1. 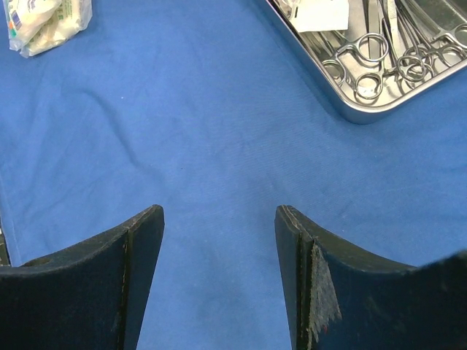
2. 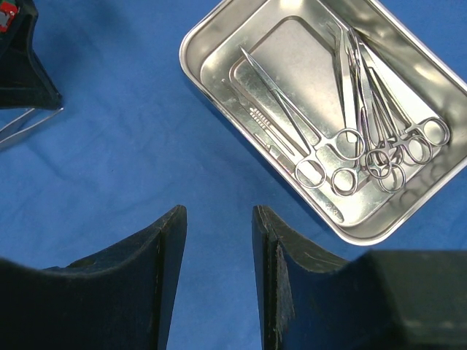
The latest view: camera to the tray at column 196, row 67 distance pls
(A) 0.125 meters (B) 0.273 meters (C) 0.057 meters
(B)
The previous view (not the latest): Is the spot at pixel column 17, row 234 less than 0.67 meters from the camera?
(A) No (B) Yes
(B)
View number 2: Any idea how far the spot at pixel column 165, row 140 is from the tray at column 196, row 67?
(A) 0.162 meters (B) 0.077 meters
(B)
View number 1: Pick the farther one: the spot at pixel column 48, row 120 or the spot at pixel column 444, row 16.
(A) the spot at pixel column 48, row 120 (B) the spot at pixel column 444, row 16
(A)
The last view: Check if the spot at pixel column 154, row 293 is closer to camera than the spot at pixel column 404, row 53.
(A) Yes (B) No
(A)
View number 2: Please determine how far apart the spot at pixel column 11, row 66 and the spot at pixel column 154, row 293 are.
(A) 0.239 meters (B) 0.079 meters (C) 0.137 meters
(A)
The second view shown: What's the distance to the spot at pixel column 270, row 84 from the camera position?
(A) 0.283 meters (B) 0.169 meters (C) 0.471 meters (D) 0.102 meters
(A)
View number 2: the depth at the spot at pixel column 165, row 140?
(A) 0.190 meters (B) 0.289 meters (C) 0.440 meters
(B)
